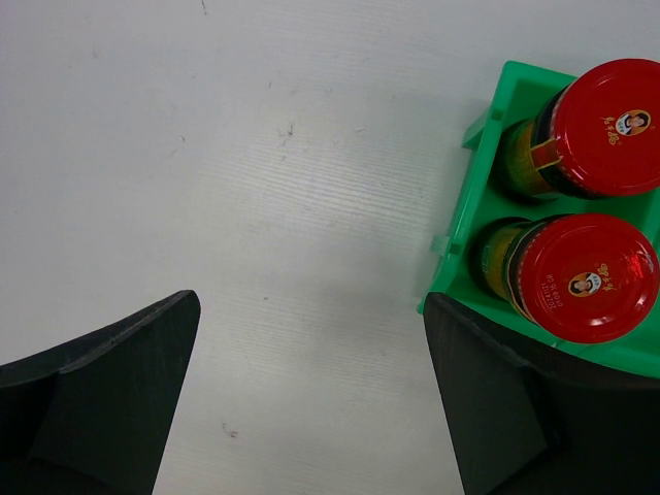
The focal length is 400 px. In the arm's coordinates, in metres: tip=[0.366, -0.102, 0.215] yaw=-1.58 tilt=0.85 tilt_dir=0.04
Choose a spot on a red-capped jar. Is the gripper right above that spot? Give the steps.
Red-capped jar: pixel (590, 146)
Going straight down, the gripper lands at: (334, 265)
Offset right in the picture ≈ 0.131 m
Offset up in the picture ≈ 0.067 m
Picture right, in the arm's axes = (cos(yaw), sin(yaw)) = (cos(-1.58), sin(-1.58)) = (-0.009, -1.000)
Picture up, in the arm's axes = (-sin(yaw), cos(yaw)) = (1.000, -0.009)
Move = offset right × picture right + offset up × picture up = 0.131 × (-0.009, -1.000) + 0.067 × (1.000, -0.009) = (0.066, -0.132) m
New position = tip + move = (0.366, -0.102) + (0.066, -0.132) = (0.432, -0.234) m
Length of the move = √(0.066² + (-0.132)²) = 0.148 m
Lined up (within 0.02 m)? 0.148 ≥ 0.02, so no
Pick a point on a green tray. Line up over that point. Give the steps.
Green tray: pixel (526, 87)
Going straight down, the gripper lands at: (334, 265)
Offset right in the picture ≈ 0.127 m
Offset up in the picture ≈ 0.119 m
Picture right, in the arm's axes = (cos(yaw), sin(yaw)) = (cos(-1.58), sin(-1.58)) = (-0.009, -1.000)
Picture up, in the arm's axes = (-sin(yaw), cos(yaw)) = (1.000, -0.009)
Move = offset right × picture right + offset up × picture up = 0.127 × (-0.009, -1.000) + 0.119 × (1.000, -0.009) = (0.118, -0.128) m
New position = tip + move = (0.366, -0.102) + (0.118, -0.128) = (0.484, -0.230) m
Length of the move = √(0.118² + (-0.128)²) = 0.174 m
Already lined up (within 0.02 m)? 0.174 ≥ 0.02, so no
